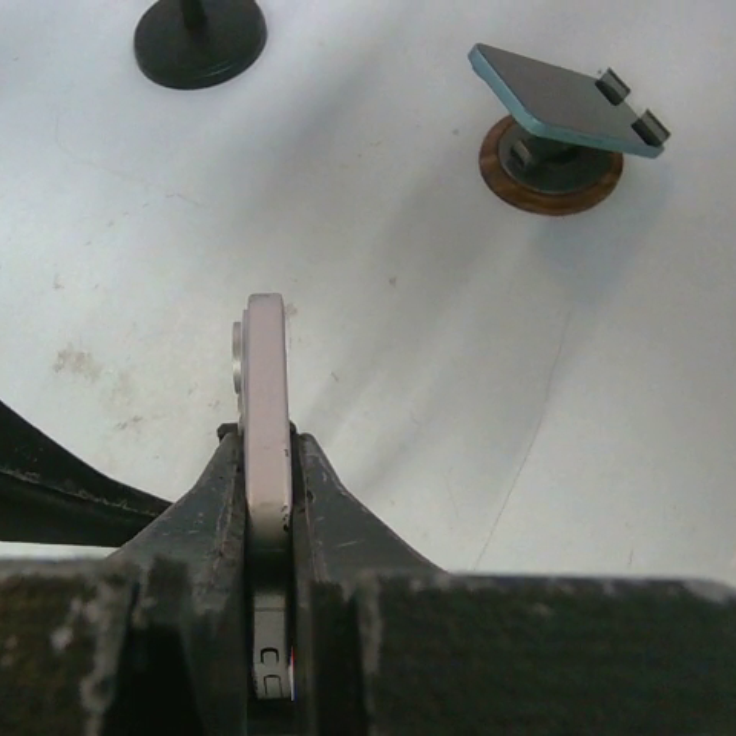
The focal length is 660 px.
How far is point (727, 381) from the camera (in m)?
0.376
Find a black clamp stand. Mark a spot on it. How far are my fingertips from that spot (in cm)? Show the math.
Where the fingertips would meet: at (269, 448), depth ≈ 14.9 cm
Black clamp stand: at (201, 37), depth ≈ 54.0 cm
Forward = object depth - fingertip depth = 54.0 - 14.9 = 39.1 cm
Right of the fingertips ≈ -5.7 cm
Down from the fingertips ≈ -29.0 cm
Total distance = √(forward² + right² + down²) = √(39.1² + (-5.7)² + (-29.0)²) = 49.0 cm
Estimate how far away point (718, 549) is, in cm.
34.0
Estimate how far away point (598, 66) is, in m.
0.489
